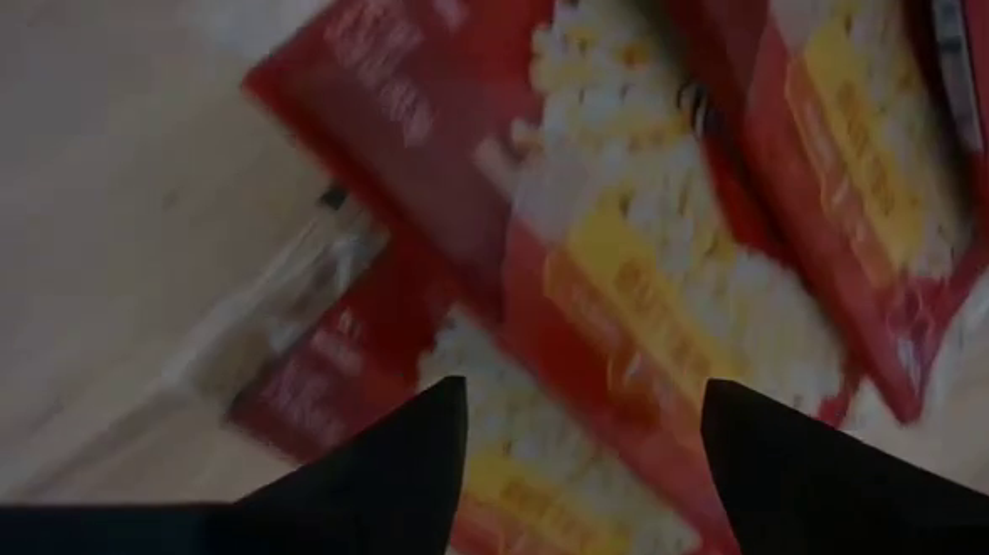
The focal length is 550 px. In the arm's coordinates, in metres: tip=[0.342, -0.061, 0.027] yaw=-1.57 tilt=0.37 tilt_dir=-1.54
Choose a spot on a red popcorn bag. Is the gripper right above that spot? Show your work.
Red popcorn bag: at (502, 118)
Where the gripper would land: (592, 403)
Error right in the image ~ -0.017 m
Error up in the image ~ 0.055 m
Image right, in the arm's axes = (cos(yaw), sin(yaw)) = (cos(-1.57), sin(-1.57)) = (0.001, -1.000)
Image up, in the arm's axes = (-sin(yaw), cos(yaw)) = (1.000, 0.001)
Move = error right * image right + error up * image up = -0.017 * (0.001, -1.000) + 0.055 * (1.000, 0.001) = (0.055, 0.017) m
Target = tip + move = (0.342, -0.061) + (0.055, 0.017) = (0.397, -0.044) m
Distance to move = sqrt(0.055**2 + 0.017**2) = 0.058 m
Lined up (within 0.02 m)? 0.058 >= 0.02, so no
